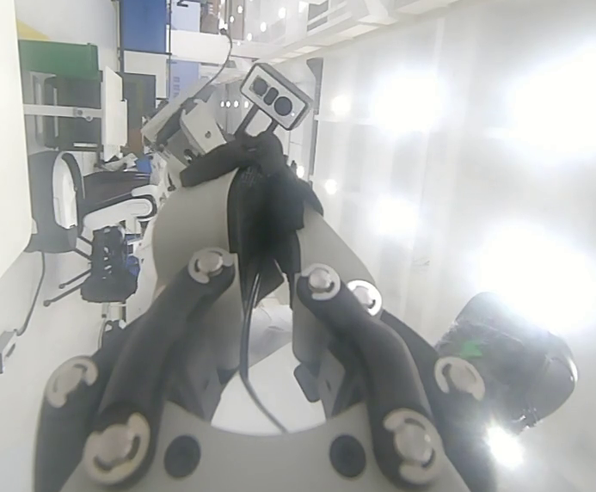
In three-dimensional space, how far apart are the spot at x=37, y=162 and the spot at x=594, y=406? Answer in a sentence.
They're about 6.74 m apart.
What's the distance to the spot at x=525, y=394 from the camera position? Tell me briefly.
0.64 m from the camera.
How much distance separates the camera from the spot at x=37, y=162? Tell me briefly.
Approximately 2.49 m.
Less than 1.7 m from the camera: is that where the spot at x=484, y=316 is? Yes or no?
yes
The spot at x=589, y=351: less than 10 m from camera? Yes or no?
yes
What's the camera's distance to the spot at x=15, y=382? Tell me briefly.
Roughly 2.79 m from the viewpoint.
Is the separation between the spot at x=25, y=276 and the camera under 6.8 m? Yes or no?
yes
